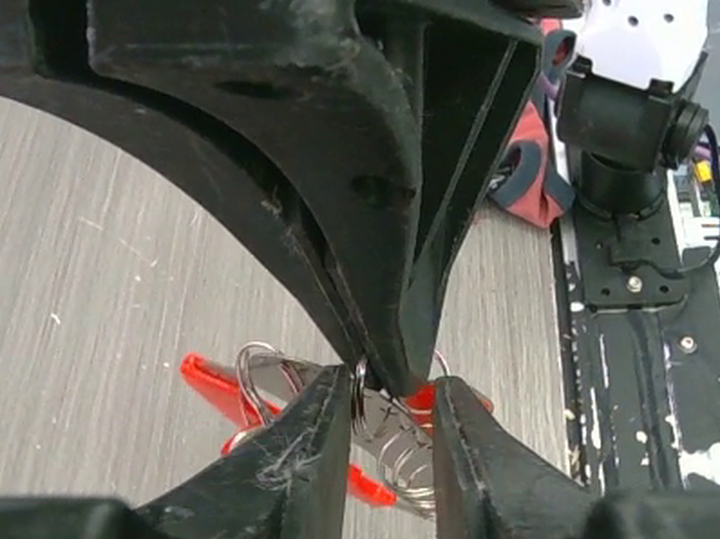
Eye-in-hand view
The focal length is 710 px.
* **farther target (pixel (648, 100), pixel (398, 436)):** pixel (648, 100)
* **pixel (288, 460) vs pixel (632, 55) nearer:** pixel (288, 460)
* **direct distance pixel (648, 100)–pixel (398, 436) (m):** 0.318
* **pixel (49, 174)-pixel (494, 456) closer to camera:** pixel (494, 456)
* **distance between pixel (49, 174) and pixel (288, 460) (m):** 0.644
